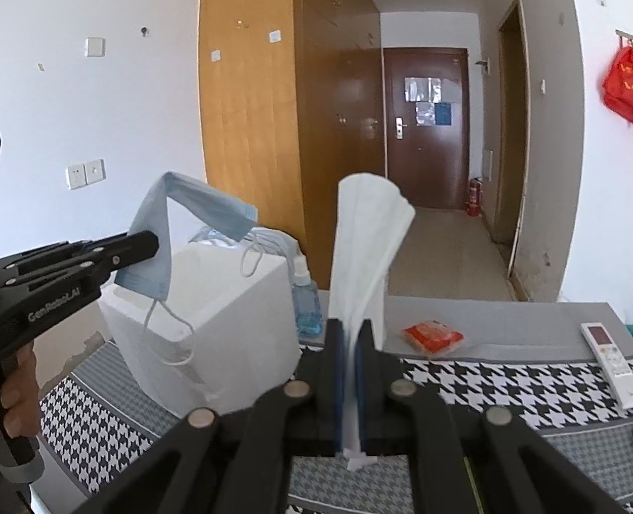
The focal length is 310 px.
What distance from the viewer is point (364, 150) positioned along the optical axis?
8.536 ft

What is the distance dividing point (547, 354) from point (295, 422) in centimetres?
45.2

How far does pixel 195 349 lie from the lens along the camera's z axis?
23.9 centimetres

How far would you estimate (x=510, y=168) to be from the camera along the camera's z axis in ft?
7.260

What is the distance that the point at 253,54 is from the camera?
4.159 ft

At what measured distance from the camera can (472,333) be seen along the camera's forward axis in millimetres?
429

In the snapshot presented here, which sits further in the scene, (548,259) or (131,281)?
(548,259)

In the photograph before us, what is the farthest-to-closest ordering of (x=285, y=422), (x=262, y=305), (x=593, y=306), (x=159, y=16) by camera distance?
(x=159, y=16) → (x=593, y=306) → (x=262, y=305) → (x=285, y=422)

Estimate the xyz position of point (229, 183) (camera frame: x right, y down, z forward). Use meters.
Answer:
(-0.478, -0.391, 1.611)

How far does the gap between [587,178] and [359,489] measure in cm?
134.2

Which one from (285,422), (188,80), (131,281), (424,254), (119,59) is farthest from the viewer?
(424,254)

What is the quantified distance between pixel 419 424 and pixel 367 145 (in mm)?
2912

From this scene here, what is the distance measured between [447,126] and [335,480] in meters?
3.780

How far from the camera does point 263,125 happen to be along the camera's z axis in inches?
55.38

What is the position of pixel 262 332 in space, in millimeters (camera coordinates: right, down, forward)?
(-59, 82, 328)

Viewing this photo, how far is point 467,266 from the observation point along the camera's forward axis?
2.205m

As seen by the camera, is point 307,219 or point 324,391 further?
point 307,219

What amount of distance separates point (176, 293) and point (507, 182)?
2.723 m

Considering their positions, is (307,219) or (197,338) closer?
(197,338)

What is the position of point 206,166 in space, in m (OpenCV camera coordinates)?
(-0.629, -0.501, 1.618)

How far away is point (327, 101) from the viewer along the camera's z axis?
167.7 cm

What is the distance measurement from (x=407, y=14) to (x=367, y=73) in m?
1.381

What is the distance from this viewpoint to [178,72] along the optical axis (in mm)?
1270
